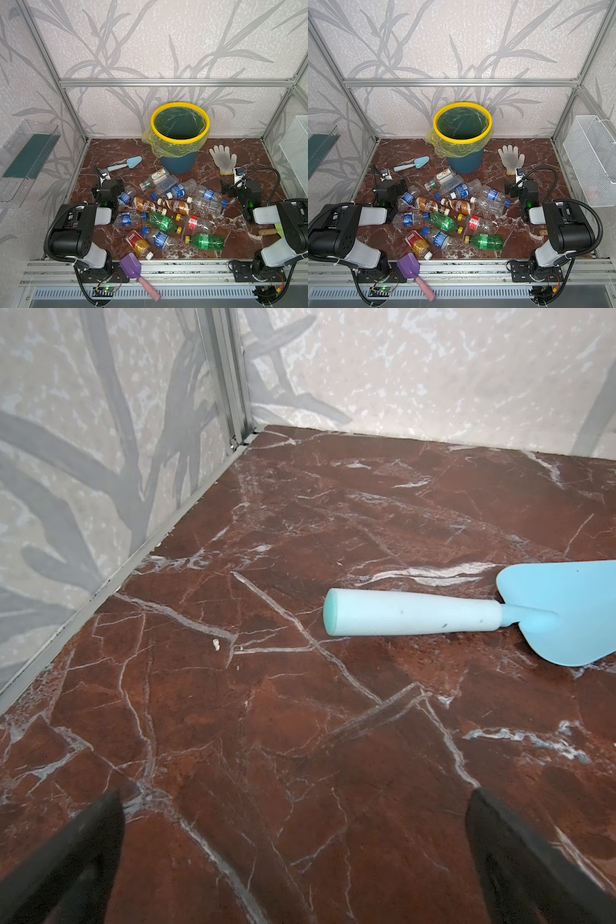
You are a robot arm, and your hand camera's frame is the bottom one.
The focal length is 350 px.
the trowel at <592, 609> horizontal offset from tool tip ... 17 cm to the right
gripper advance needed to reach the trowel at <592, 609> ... 12 cm
